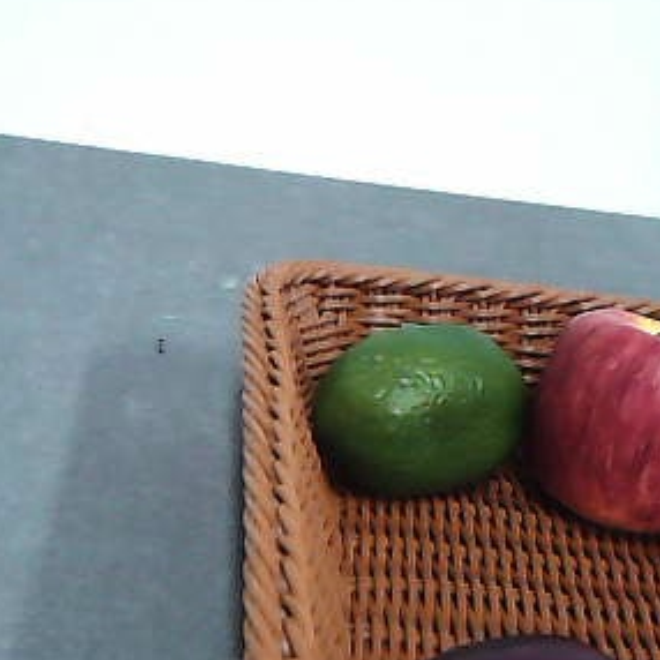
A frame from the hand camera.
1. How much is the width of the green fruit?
7.1 centimetres.
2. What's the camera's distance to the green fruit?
33.4 centimetres.
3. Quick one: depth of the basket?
32.0 centimetres.
